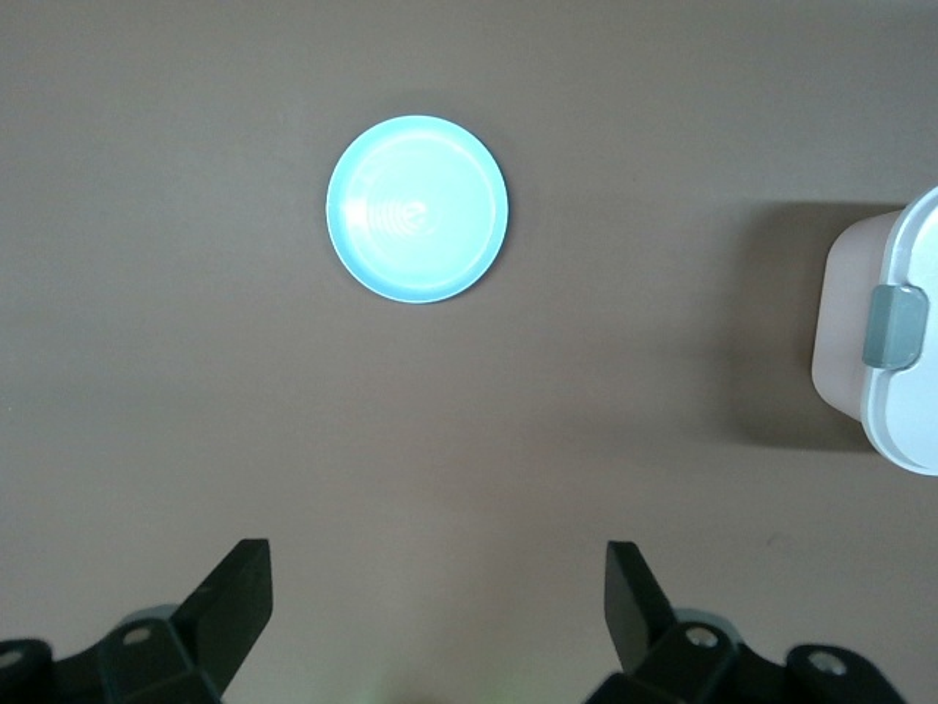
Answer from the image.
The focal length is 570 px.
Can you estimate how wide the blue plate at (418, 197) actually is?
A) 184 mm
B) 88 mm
A

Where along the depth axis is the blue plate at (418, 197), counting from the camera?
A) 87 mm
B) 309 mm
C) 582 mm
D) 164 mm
C

